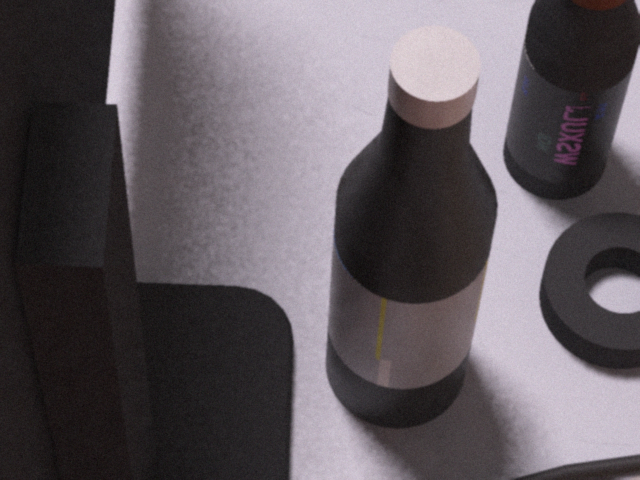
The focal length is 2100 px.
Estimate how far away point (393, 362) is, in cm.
82.7
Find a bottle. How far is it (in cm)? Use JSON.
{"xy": [411, 241], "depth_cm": 75.1}
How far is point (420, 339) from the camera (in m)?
0.809
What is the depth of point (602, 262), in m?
0.916
